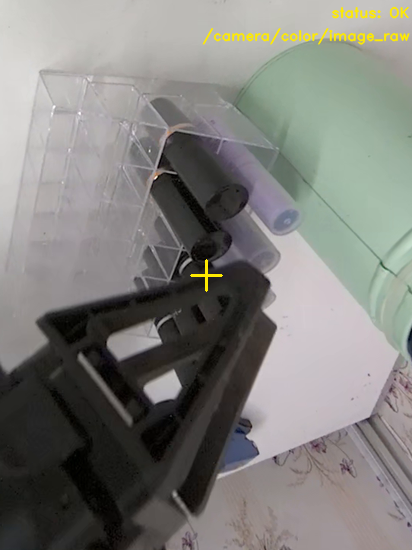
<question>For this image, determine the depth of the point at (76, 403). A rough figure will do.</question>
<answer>7 in</answer>
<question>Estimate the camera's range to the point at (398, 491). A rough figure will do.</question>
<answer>33 in</answer>
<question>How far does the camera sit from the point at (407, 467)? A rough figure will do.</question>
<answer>33 in</answer>
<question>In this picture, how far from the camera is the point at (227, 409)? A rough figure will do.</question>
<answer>9 in</answer>
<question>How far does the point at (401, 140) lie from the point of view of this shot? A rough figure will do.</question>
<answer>9 in</answer>
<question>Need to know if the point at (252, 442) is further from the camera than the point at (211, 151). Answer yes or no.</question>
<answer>yes</answer>
